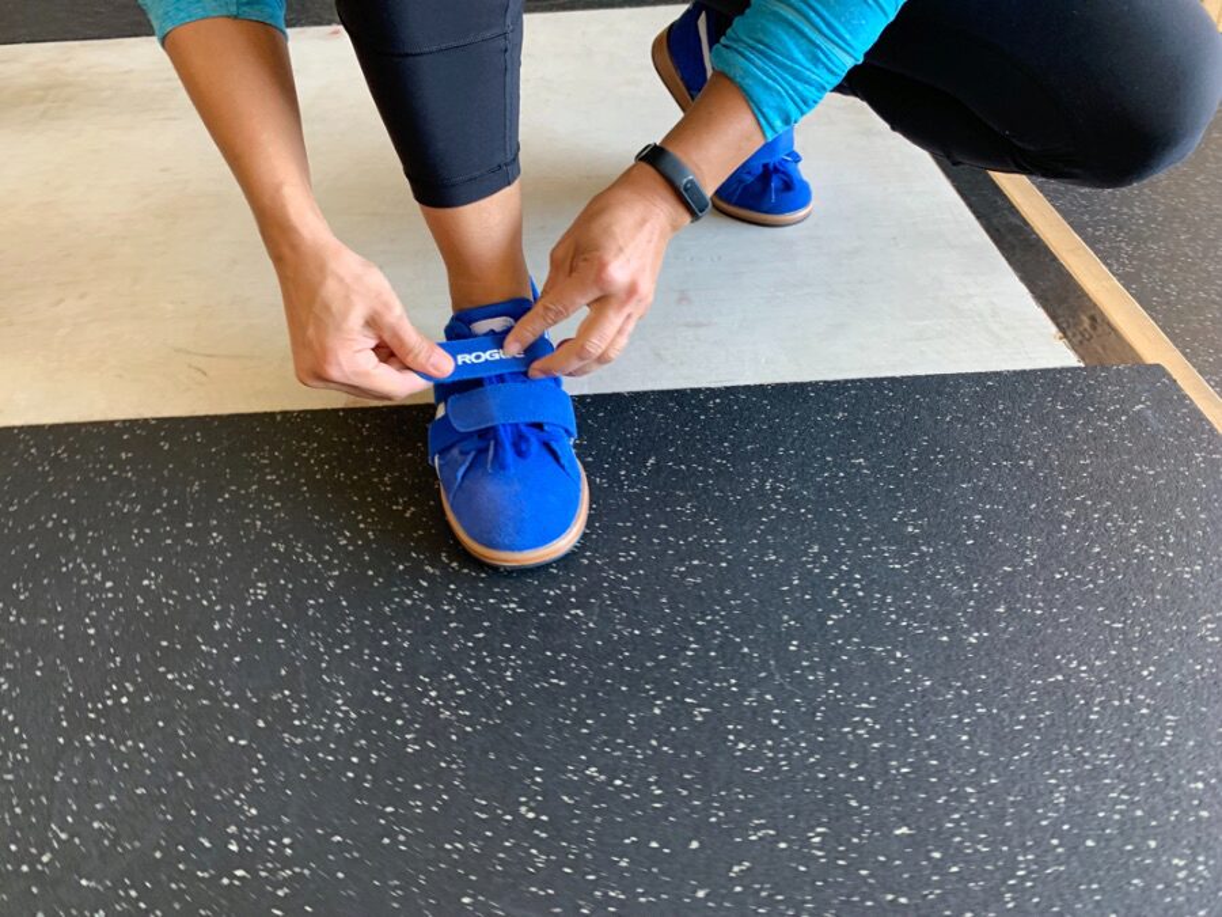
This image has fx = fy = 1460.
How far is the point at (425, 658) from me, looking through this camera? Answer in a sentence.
The point at (425, 658) lies at roughly 97.5 centimeters from the camera.
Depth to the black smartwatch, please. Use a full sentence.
The distance between the camera and the black smartwatch comes out to 93.5 centimeters.
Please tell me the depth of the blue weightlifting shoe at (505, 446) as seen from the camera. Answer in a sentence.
The blue weightlifting shoe at (505, 446) appears at a camera distance of 102.7 centimeters.
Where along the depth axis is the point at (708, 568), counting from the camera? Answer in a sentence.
The picture puts the point at (708, 568) at a depth of 102.7 centimeters.
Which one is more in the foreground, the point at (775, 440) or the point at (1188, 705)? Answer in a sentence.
Of the point at (1188, 705) and the point at (775, 440), the one nearer the lens is the point at (1188, 705).
